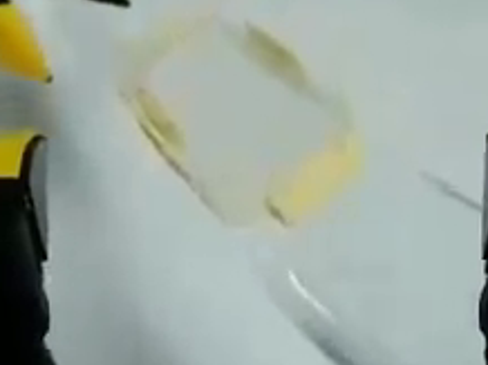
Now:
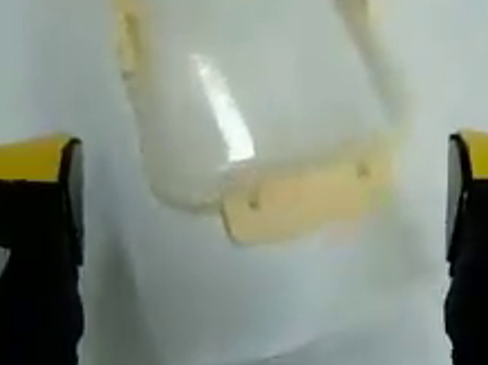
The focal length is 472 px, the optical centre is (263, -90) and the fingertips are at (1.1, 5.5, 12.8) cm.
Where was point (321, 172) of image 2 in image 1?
[315, 160]
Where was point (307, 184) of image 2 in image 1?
[310, 170]
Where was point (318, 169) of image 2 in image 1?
[314, 163]
